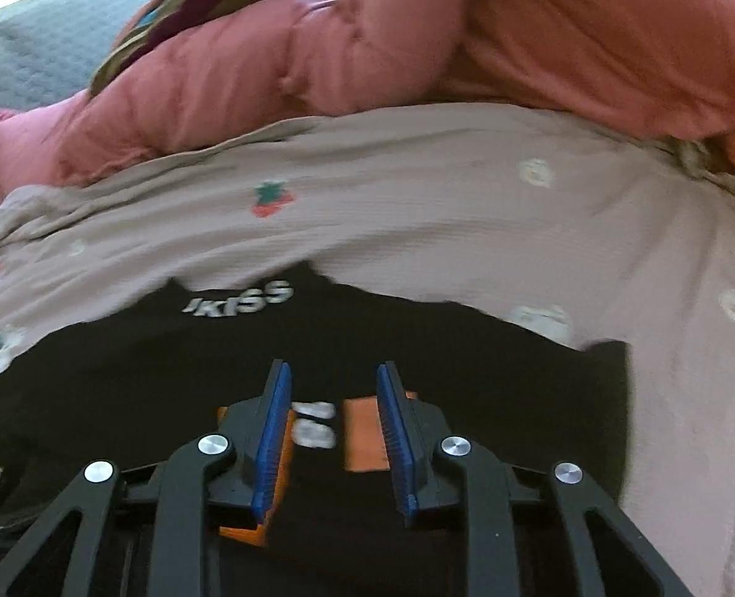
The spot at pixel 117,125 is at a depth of 41.9 centimeters.
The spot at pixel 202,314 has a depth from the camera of 29.5 centimeters.
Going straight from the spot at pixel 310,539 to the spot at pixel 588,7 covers 48.7 centimeters.
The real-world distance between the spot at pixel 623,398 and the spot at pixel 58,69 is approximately 132.9 centimeters.
